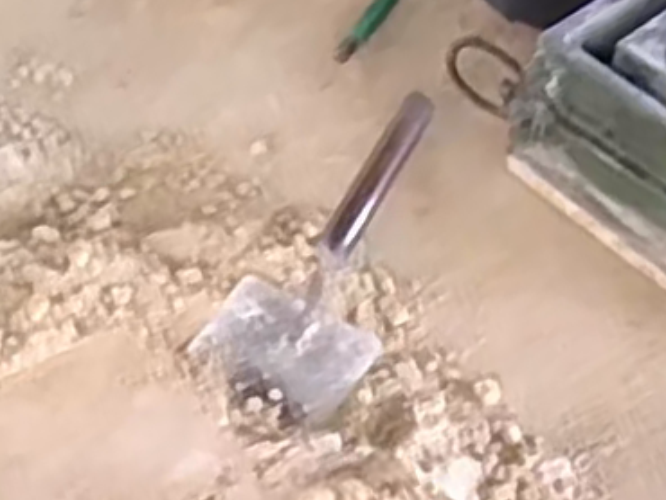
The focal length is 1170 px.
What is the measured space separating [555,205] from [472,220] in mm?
64

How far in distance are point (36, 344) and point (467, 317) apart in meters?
0.29

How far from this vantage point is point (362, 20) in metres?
1.01

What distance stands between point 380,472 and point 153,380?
158 millimetres

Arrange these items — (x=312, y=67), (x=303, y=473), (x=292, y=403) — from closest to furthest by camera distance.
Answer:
(x=303, y=473), (x=292, y=403), (x=312, y=67)

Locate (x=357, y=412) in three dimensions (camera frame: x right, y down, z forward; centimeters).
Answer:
(1.6, 10.3, 74.7)

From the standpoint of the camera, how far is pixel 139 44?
1.02m

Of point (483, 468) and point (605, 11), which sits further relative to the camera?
point (605, 11)

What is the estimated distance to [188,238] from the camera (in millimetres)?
830

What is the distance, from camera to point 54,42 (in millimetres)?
1019

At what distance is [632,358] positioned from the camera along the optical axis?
804 millimetres

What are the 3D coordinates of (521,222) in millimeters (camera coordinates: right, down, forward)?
(142, -21, 881)

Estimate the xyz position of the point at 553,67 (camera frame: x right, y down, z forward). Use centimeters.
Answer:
(15.6, -12.9, 82.0)

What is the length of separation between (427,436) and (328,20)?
0.43 meters

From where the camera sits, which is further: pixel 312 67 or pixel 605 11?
pixel 312 67

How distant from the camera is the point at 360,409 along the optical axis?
74.8cm

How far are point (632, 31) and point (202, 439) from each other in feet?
1.33

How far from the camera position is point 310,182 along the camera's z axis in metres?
0.91

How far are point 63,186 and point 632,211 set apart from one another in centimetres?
43.0

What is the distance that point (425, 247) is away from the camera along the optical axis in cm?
88.4

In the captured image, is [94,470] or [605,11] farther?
[605,11]

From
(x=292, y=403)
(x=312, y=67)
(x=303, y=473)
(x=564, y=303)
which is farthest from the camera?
(x=312, y=67)

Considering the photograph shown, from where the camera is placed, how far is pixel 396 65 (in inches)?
39.02
